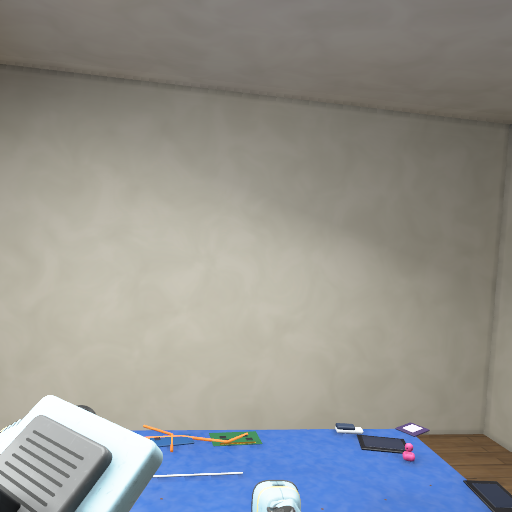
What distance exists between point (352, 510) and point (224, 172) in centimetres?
269.4

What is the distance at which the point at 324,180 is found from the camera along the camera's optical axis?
385.3cm

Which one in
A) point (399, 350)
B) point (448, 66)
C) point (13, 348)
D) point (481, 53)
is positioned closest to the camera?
point (481, 53)

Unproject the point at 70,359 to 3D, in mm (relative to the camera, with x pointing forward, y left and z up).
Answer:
(3582, 1436, -801)

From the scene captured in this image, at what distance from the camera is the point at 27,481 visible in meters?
0.696

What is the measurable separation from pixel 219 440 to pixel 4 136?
2780mm

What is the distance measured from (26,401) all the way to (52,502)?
333.3cm

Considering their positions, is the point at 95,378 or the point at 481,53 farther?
the point at 95,378

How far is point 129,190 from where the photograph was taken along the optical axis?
141.54 inches

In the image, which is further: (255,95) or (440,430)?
(440,430)

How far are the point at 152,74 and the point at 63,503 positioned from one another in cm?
328.2

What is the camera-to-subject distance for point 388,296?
3998 mm

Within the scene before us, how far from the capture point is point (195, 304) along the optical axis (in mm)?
3723

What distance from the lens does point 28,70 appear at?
343.3cm

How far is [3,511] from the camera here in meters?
0.644

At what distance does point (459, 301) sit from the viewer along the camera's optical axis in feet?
13.495

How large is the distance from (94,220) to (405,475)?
2.767m

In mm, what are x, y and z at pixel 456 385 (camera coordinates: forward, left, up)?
(4148, -1797, -1161)

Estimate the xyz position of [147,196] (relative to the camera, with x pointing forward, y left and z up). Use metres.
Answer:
(3.620, 0.849, 0.465)

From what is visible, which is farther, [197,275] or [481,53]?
[197,275]

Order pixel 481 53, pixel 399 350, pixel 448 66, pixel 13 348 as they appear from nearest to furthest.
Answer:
pixel 481 53
pixel 448 66
pixel 13 348
pixel 399 350

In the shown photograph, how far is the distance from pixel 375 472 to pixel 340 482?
0.184 meters

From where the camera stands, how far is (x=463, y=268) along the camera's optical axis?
13.466 feet
